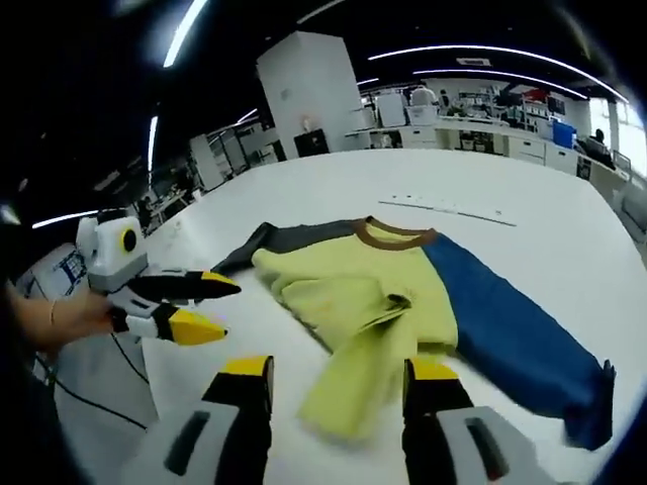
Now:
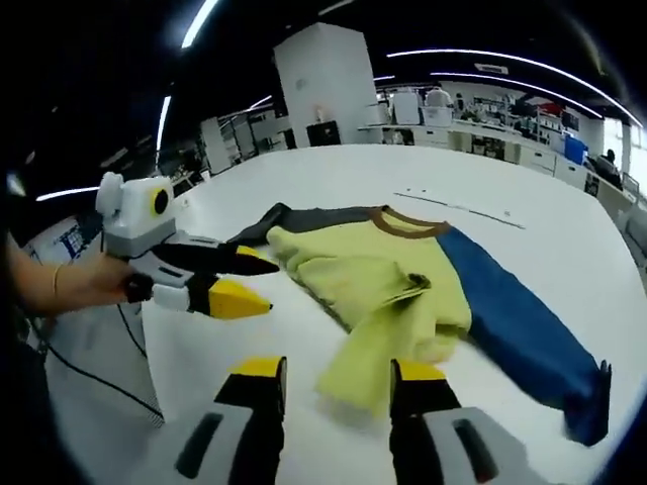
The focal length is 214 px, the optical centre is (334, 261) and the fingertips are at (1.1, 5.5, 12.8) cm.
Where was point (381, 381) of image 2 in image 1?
[361, 409]
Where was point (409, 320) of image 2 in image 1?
[389, 344]
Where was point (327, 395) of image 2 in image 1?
[307, 422]
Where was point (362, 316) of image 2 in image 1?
[341, 342]
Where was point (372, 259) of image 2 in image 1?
[355, 278]
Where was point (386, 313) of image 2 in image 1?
[367, 337]
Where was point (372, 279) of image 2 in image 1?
[354, 300]
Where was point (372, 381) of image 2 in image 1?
[352, 409]
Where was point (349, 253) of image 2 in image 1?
[332, 272]
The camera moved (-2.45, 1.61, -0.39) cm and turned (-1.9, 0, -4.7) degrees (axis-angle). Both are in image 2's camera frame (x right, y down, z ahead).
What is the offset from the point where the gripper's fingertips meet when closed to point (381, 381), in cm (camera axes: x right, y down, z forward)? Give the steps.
Same point in image 1: (361, 409)
Lens distortion: too large to triangulate
Depth ≈ 14.4 cm
Right of the camera ≈ 3.7 cm
Down from the camera ≈ 9.3 cm
Offset = (right, down, depth) − fingertips = (3.7, 9.3, 14.4) − (1.1, 5.5, 12.8) = (2.6, 3.8, 1.6) cm
Would closing now pinch that exact spot? no
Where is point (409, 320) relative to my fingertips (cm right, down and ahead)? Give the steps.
Same point in image 1: (389, 344)
Lens distortion: too large to triangulate
Depth ≈ 16.7 cm
Right of the camera ≈ 6.4 cm
Down from the camera ≈ 5.0 cm
Offset = (right, down, depth) − fingertips = (6.4, 5.0, 16.7) − (1.1, 5.5, 12.8) = (5.3, -0.5, 3.9) cm
Would closing now pinch that exact spot? no
